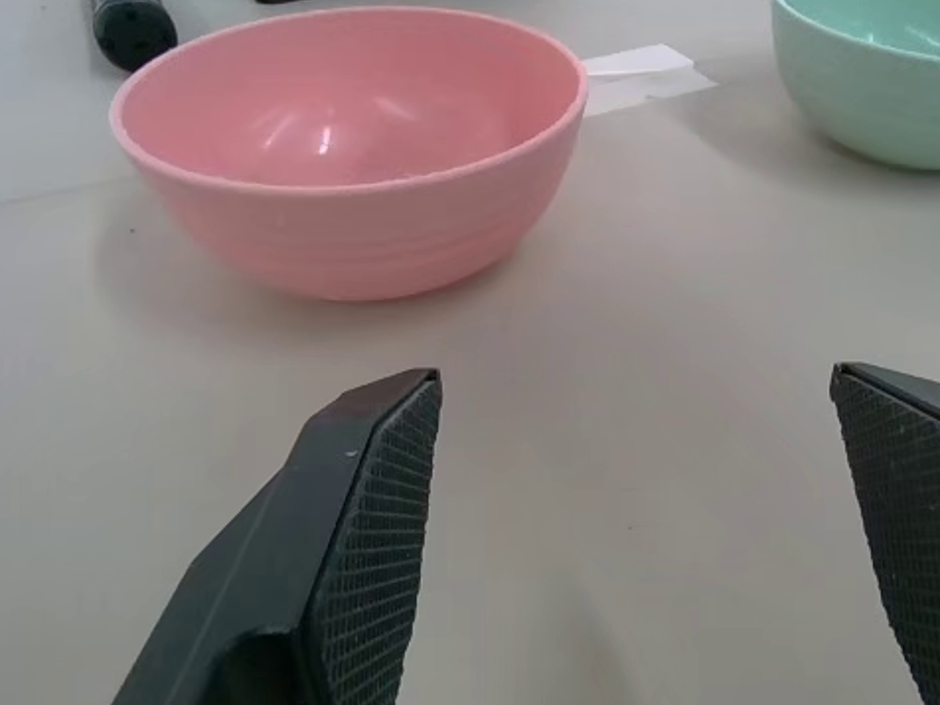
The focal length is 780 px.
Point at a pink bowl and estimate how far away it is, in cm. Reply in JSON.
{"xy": [352, 141], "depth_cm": 29.9}
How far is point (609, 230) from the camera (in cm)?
28.6
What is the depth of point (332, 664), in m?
0.061
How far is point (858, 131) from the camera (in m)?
0.300
